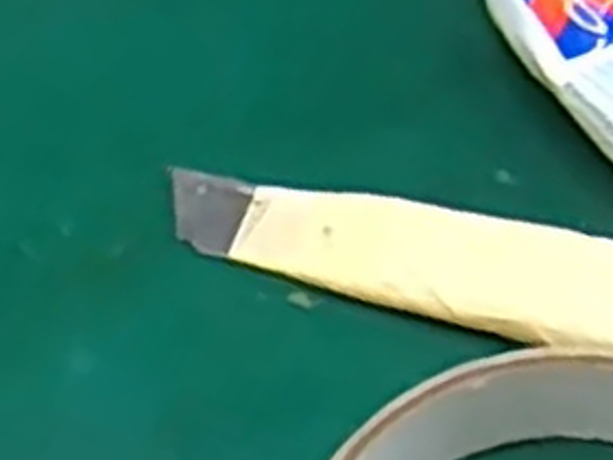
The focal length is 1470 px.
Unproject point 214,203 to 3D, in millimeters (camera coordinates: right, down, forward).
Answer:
(-18, -5, 289)

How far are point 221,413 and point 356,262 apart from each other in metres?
0.04

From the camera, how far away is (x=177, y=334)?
27.2 centimetres

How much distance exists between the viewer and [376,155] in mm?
298

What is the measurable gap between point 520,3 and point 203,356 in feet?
0.31

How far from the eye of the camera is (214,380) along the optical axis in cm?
26.5

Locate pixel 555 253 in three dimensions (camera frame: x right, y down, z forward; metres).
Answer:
(0.045, 0.004, 0.264)

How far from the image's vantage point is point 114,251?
28.6cm

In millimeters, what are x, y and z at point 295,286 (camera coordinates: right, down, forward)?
(-2, 11, 276)

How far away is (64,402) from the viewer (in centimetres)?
26.4

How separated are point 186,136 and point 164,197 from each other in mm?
19

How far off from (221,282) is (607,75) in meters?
0.08

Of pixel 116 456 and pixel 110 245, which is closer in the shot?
pixel 116 456

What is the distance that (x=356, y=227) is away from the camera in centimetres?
27.8

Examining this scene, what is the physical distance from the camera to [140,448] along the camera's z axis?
25.7 centimetres

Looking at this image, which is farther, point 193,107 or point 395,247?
point 193,107

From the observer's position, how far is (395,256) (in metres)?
0.27

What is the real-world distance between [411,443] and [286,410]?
0.103 feet

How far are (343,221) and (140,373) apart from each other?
0.05 m

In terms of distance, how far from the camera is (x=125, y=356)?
0.27 metres
